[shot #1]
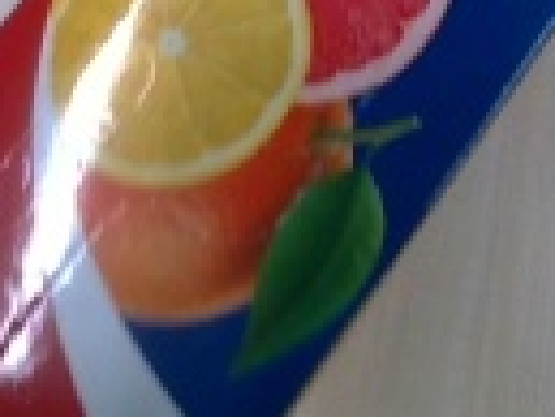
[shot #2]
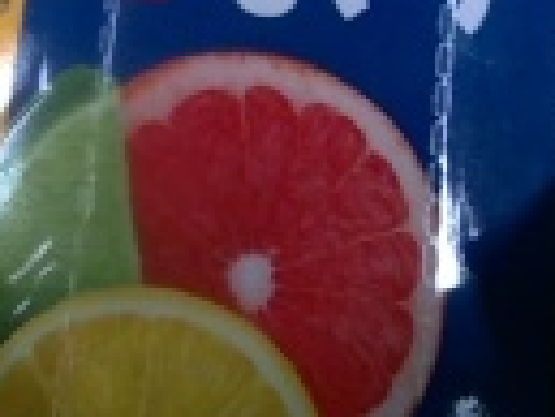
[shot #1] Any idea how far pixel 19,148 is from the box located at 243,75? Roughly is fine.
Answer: It comes to 26 millimetres.
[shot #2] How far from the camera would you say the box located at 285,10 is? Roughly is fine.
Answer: About 75 millimetres.
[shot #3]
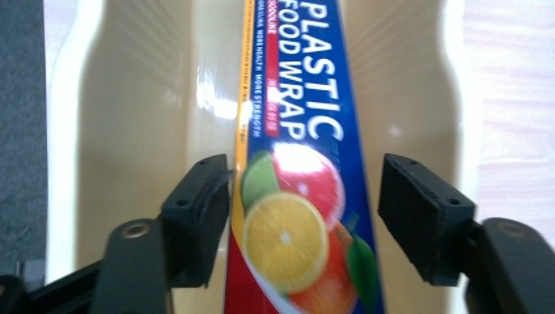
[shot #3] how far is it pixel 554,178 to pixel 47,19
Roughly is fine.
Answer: I'd say 515 millimetres.
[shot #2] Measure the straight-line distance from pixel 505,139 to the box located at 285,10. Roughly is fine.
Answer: Looks like 21 millimetres.
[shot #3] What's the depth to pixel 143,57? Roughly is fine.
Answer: It's about 158 millimetres away.
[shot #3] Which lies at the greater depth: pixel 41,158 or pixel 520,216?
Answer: Pixel 41,158.
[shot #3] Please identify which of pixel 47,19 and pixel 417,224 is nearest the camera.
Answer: Pretty sure it's pixel 417,224.
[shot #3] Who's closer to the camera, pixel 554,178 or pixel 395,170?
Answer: Looks like pixel 395,170.
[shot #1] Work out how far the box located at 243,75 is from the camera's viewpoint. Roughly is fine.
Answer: Estimated at 104 millimetres.
